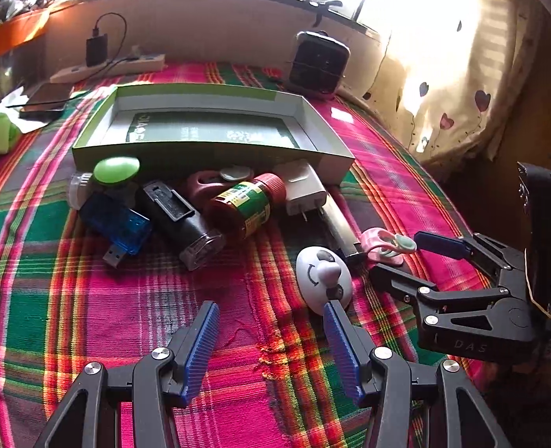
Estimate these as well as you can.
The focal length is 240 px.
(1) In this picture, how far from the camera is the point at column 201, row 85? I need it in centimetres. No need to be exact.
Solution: 25 centimeters
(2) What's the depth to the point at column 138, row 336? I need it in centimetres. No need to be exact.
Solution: 10 centimeters
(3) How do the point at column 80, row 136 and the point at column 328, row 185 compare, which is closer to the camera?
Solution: The point at column 80, row 136
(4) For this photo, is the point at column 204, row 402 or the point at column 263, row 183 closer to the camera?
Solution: The point at column 204, row 402
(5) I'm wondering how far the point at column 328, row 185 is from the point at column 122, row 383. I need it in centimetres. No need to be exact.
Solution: 22 centimeters
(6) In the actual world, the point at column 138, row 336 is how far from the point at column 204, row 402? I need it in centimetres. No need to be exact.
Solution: 5 centimeters
